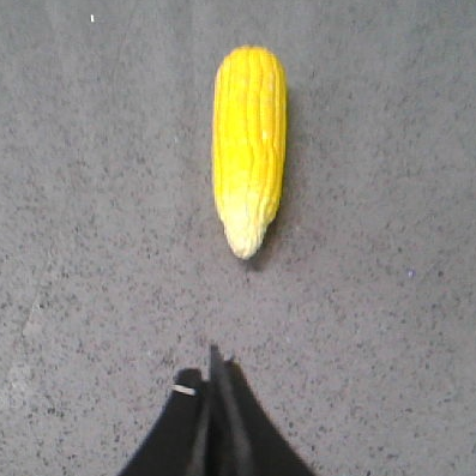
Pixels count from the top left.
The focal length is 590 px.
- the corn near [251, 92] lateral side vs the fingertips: Right
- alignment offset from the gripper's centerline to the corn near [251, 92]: Right 2.8 cm, then up 3.1 cm
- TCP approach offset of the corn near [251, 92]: 30.6 cm
